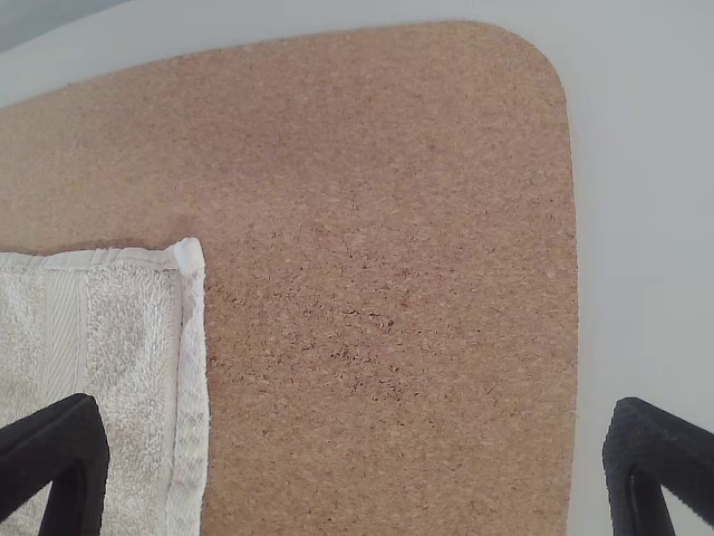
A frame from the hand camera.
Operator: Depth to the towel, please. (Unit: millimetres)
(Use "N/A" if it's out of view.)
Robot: ~230 mm
